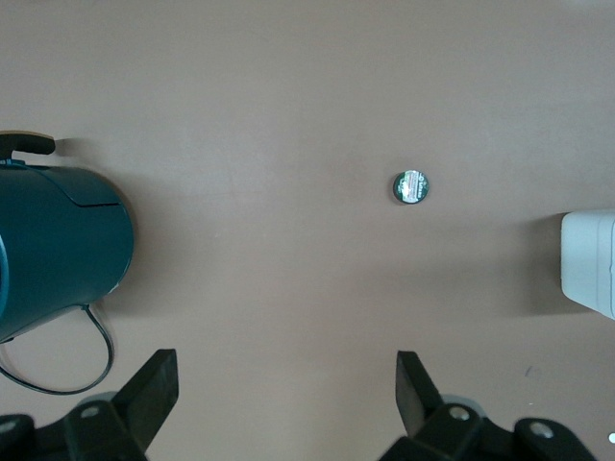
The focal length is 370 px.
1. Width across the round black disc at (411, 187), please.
54 mm
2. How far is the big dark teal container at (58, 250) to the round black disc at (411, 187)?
488 mm
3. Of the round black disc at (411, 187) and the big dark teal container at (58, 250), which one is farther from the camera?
the round black disc
